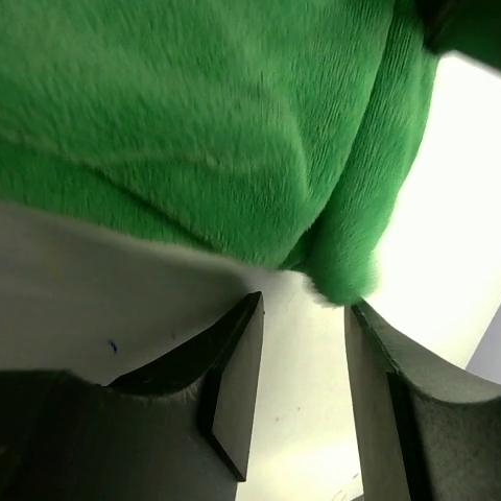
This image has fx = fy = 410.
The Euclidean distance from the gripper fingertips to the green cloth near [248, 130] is 8 centimeters.
